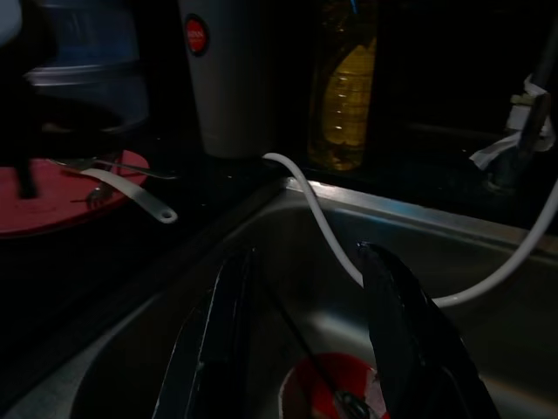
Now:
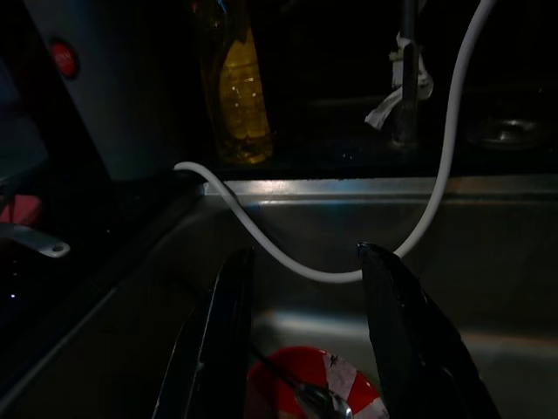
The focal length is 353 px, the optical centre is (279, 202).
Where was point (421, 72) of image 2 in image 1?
[545, 124]
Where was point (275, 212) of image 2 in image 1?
[352, 222]
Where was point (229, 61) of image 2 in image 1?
[343, 67]
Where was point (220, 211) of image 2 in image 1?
[299, 208]
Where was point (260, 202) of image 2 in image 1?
[338, 209]
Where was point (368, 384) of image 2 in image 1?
hidden
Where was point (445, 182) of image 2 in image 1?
[538, 239]
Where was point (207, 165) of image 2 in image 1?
[295, 161]
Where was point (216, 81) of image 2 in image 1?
[325, 84]
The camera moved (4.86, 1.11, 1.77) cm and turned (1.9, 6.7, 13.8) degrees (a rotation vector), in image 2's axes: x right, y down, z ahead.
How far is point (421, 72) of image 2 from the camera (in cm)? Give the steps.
Match in image 1: (545, 124)
Lens distortion: small
Without the rotation = (545, 124) rotated by (-1.9, -6.7, -13.8) degrees = (462, 90)
Shift in x = 462 - 421 = 41 px
Pixels from centre = 462 - 279 = 183 px
Depth = (focal length · move right - pixels from centre · move ahead) / shift = (353 · 4.86 - 183 · 1.77) / 41 = (1715.58 - 323.91) / 41 = 1391.67 / 41 = 33.9 cm
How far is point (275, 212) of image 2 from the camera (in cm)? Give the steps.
Match in image 1: (352, 222)
Lens distortion: small
Without the rotation = (352, 222) rotated by (-1.9, -6.7, -13.8) degrees = (314, 220)
Shift in x = 314 - 275 = 39 px
Pixels from centre = 314 - 279 = 35 px
Depth = (focal length · move right - pixels from centre · move ahead) / shift = (353 · 4.86 - 35 · 1.77) / 39 = (1715.58 - 61.95) / 39 = 1653.63 / 39 = 42.4 cm
